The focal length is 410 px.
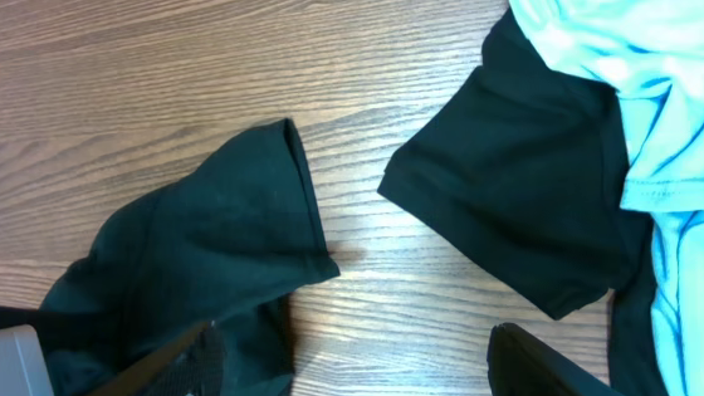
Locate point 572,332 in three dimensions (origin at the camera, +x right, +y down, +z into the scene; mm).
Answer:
(145, 88, 266)

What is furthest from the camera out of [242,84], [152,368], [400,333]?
[242,84]

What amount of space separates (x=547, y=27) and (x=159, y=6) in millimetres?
306

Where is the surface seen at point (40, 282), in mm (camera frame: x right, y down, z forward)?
(-315, 85, 411)

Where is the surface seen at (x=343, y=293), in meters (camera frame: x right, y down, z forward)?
(-0.006, 0.073, 0.313)

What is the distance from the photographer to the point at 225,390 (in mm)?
267

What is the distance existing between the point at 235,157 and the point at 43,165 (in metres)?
0.228

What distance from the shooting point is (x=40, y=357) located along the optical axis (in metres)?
0.186

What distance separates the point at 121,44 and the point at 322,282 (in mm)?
275

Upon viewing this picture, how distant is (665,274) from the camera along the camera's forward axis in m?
0.227

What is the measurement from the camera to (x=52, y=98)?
1.276 feet

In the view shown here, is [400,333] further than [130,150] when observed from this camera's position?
No

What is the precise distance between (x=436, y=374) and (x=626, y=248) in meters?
0.152

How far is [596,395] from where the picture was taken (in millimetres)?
60

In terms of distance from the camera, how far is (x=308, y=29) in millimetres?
305

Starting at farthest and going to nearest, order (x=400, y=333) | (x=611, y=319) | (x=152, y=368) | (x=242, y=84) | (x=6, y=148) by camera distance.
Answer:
(x=6, y=148) → (x=242, y=84) → (x=400, y=333) → (x=611, y=319) → (x=152, y=368)

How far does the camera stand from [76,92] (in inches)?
14.93

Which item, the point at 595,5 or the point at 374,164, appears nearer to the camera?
the point at 595,5

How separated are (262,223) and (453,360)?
173 mm

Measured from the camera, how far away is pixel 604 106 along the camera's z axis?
0.781ft

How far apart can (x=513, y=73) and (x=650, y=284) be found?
149 mm

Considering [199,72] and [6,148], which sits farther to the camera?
[6,148]

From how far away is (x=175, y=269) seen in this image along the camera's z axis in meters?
0.299
